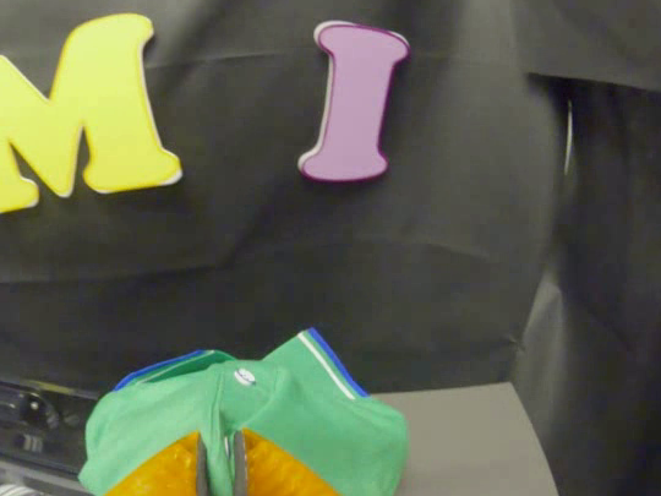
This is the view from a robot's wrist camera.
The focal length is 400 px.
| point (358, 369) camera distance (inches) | 30.5 |
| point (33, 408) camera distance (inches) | 12.9 |
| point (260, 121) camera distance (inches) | 20.9 |
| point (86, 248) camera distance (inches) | 22.5 |
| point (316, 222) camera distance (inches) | 24.7 |
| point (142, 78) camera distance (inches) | 18.1 |
